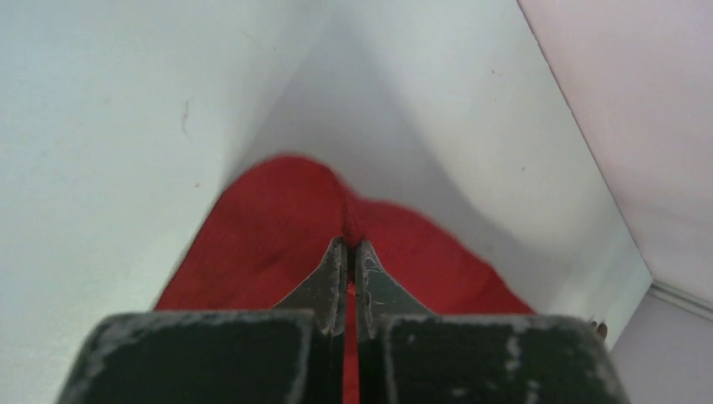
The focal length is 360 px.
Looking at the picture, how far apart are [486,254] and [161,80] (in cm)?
34.4

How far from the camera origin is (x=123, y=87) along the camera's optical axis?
0.607 feet

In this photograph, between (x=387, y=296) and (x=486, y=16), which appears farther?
(x=486, y=16)

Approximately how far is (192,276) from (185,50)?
134 millimetres

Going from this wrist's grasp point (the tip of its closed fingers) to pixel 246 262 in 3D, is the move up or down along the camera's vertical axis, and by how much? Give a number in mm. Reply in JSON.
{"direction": "down", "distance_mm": 21}

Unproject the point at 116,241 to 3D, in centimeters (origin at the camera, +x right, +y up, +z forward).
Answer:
(-13.8, -2.2, 20.5)

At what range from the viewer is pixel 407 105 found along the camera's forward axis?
281 millimetres

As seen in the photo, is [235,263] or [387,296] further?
[235,263]

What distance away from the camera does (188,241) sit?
226 mm

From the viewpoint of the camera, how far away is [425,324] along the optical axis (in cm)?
3.3

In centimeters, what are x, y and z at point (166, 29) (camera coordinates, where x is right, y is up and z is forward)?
(-10.1, 9.1, 18.7)

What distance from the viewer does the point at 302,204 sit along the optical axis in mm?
247

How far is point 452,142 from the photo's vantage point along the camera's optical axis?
0.319 m

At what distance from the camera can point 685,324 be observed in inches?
28.37

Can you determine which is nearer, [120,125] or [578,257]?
[120,125]

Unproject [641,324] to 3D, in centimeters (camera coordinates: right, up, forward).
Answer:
(60.6, -25.9, 76.6)

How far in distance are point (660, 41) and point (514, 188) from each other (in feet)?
0.555

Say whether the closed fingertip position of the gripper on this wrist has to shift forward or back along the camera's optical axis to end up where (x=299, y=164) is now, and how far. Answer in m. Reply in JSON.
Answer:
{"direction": "forward", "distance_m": 0.098}

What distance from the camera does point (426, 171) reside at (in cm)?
31.3

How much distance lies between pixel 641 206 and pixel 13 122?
2.137ft

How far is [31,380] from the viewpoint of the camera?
203 millimetres

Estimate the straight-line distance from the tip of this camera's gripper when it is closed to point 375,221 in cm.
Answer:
14.4

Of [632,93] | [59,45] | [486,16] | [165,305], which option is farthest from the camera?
[632,93]

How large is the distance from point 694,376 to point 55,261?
0.984 m

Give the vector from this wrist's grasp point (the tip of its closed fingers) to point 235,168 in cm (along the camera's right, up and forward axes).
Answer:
(-7.6, 4.0, 7.8)

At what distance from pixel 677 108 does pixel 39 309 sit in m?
0.487

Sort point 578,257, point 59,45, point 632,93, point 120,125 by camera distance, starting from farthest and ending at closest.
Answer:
point 578,257 > point 632,93 > point 120,125 > point 59,45
